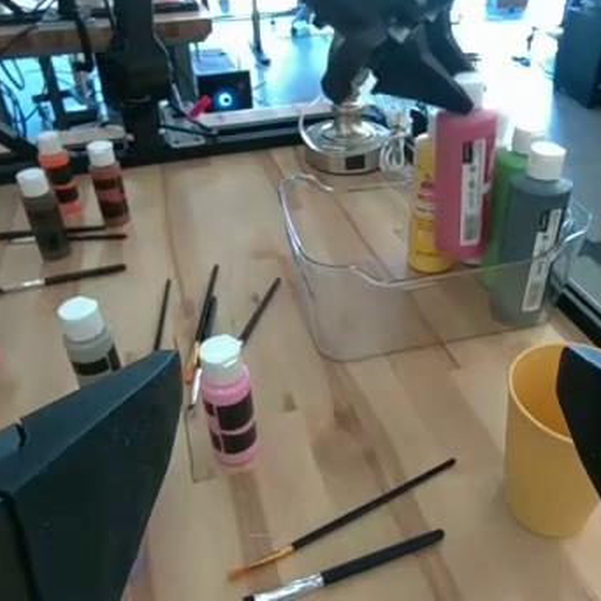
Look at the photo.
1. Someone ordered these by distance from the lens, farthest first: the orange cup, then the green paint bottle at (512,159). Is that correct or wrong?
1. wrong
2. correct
1
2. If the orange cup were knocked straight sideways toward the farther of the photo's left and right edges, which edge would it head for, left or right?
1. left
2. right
1
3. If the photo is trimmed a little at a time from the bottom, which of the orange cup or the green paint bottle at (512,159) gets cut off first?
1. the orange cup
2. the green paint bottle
1
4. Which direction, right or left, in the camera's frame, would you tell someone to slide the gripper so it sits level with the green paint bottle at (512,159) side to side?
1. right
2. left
1
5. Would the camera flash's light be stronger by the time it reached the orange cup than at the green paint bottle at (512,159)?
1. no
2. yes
2
